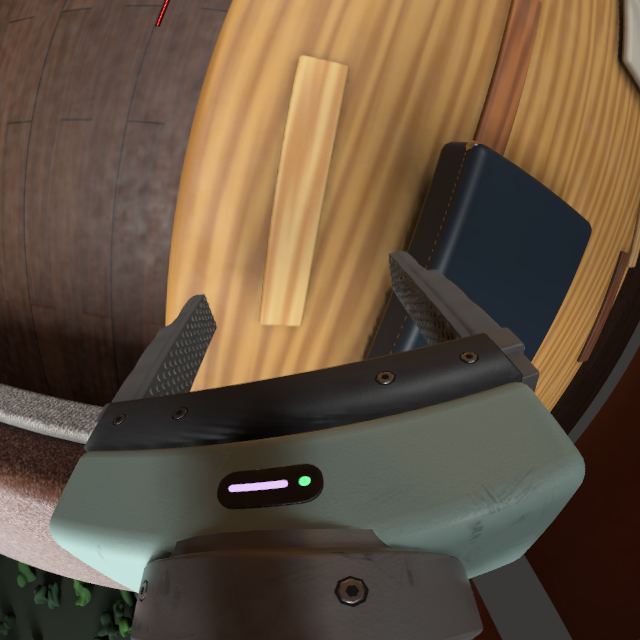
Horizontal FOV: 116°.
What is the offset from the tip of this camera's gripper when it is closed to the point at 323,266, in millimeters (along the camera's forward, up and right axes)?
(77, 28, 16)

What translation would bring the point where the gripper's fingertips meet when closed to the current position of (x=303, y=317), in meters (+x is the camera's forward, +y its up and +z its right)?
(0.097, -0.015, -0.002)

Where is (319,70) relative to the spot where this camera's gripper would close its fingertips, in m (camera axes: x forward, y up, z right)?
(-0.008, 0.160, 0.012)

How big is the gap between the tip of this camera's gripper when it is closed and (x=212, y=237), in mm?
95

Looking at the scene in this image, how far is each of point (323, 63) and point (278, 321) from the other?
210 mm

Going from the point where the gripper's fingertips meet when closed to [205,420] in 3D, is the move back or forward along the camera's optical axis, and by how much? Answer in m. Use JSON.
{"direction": "back", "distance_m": 0.117}

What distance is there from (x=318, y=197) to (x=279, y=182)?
1.24 inches

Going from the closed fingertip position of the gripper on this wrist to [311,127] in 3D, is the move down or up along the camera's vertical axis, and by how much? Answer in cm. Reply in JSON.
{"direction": "up", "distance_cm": 12.0}

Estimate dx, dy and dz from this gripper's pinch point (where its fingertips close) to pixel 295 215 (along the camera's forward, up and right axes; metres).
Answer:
(0.043, 0.061, -0.006)

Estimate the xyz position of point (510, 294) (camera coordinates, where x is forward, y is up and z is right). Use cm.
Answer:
(22.7, 2.1, 15.6)

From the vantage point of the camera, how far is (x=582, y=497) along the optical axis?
2.596 m

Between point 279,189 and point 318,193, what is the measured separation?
0.096 ft

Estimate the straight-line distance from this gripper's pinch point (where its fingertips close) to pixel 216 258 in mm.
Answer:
93

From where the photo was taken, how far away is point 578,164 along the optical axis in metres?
0.261

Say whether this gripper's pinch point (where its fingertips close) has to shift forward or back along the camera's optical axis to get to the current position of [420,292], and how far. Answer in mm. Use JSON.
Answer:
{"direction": "back", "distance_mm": 54}

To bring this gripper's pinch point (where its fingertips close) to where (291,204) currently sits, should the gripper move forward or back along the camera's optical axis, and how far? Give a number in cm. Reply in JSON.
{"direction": "forward", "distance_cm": 3.9}

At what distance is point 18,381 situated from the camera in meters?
1.002

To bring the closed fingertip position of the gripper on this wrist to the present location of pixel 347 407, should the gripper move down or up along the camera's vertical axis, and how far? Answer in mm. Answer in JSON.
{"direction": "down", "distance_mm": 35}

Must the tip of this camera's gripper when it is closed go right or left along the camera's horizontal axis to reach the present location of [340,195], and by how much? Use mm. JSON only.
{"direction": "right", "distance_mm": 29}

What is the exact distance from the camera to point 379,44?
177mm
